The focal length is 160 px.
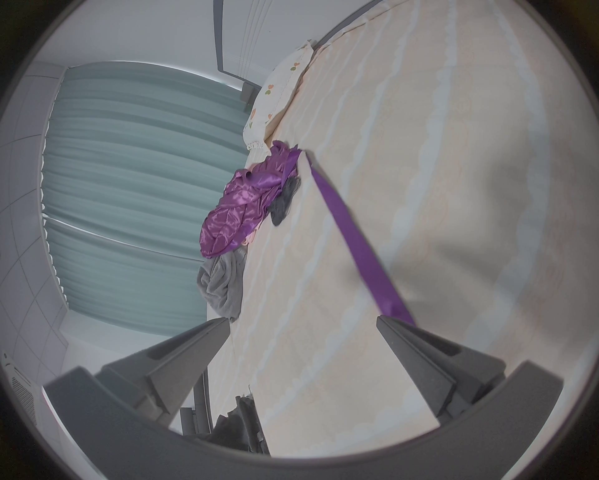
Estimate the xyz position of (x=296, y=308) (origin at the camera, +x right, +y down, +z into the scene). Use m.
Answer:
(-0.003, 0.082, 0.186)

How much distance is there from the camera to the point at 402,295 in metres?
0.091

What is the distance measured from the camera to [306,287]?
179mm

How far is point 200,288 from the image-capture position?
39.0 cm

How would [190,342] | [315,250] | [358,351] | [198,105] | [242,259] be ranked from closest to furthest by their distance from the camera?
[190,342] < [358,351] < [315,250] < [242,259] < [198,105]

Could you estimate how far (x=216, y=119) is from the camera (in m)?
1.086

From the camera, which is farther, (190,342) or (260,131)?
(260,131)

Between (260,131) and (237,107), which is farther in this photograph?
(237,107)

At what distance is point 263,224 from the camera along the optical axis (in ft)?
1.206

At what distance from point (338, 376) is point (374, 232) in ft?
0.407

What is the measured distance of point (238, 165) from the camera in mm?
1352

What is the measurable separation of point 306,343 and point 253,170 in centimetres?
36.2

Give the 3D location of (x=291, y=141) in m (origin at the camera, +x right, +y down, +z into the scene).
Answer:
(-0.018, -0.218, 0.325)

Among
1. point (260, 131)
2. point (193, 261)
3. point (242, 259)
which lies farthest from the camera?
point (193, 261)

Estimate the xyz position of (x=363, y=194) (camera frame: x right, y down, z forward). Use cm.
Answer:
(5.8, -4.1, 13.7)

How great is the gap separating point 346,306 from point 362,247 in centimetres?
5.1

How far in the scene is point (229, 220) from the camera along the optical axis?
401 millimetres

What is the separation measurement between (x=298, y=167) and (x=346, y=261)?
0.650 feet

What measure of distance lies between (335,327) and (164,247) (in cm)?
189.6

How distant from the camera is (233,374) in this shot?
353 millimetres

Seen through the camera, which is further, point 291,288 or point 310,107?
point 310,107

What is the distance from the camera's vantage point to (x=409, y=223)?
0.097m

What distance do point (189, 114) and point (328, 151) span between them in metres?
1.525
